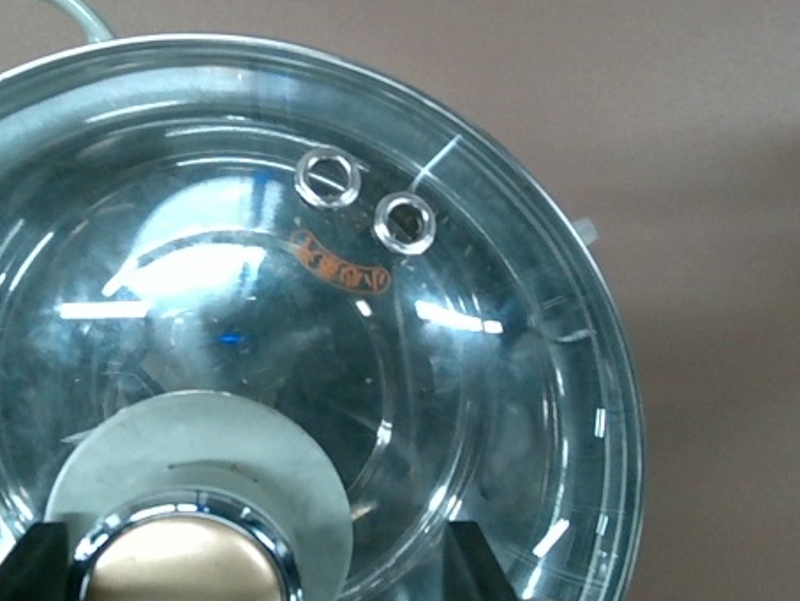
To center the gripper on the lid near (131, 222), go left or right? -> Left
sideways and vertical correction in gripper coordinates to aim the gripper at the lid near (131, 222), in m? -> 0.039m to the left, 0.076m up
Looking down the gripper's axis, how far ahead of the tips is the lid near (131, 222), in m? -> 0.041m
